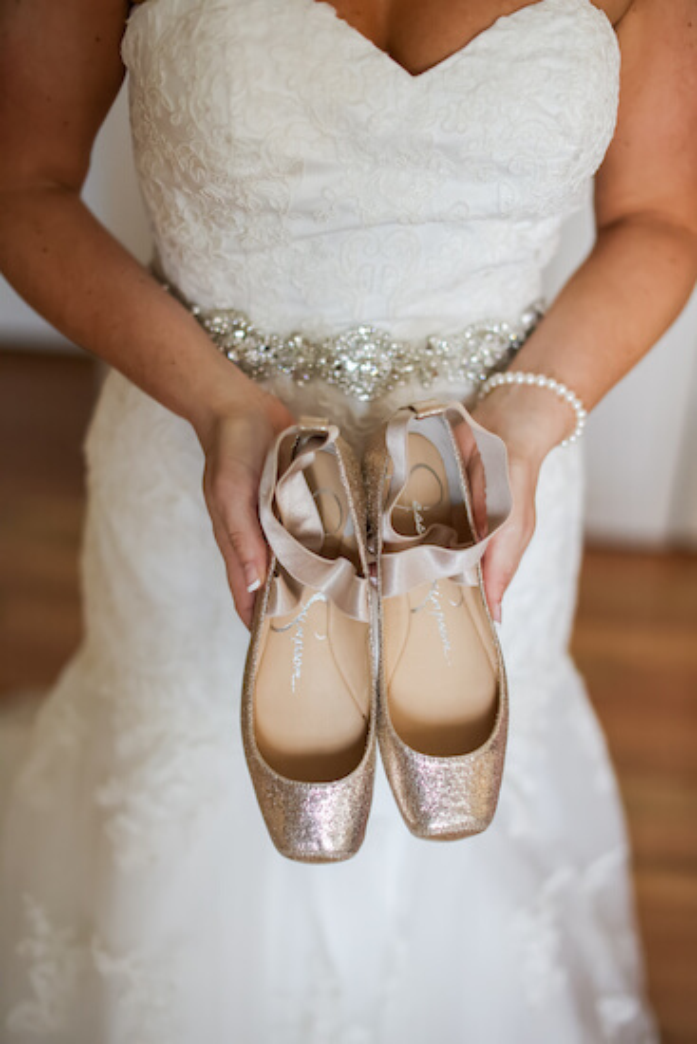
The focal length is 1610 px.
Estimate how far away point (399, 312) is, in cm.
93.4
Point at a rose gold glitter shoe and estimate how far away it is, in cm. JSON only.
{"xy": [314, 650], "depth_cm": 92.3}
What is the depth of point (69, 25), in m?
0.867
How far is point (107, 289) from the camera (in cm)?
92.8
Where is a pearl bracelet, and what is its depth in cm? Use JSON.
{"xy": [542, 384], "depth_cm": 93.1}
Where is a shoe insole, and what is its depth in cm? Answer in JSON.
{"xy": [316, 661], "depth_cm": 92.0}
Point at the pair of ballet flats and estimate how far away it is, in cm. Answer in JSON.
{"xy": [375, 633], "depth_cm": 88.1}
